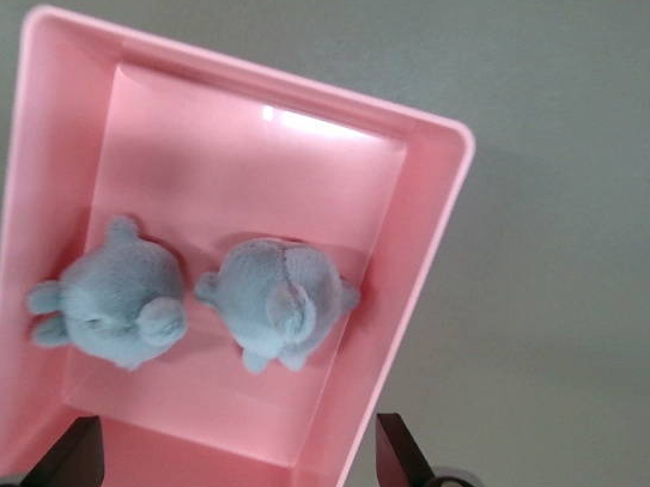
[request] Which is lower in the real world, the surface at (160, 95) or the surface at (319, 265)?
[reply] surface at (160, 95)
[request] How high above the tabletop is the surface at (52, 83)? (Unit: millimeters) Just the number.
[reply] 65
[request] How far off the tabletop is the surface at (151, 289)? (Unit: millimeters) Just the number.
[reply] 56
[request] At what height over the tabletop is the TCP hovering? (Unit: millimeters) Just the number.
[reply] 206
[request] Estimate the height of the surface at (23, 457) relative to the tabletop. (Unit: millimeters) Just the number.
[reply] 64
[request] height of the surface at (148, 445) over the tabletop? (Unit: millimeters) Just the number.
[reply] 18
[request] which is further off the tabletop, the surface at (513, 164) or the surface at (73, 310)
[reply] surface at (73, 310)
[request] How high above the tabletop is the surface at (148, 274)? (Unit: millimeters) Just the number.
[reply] 51
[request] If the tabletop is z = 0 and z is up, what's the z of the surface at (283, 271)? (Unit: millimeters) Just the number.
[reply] 66
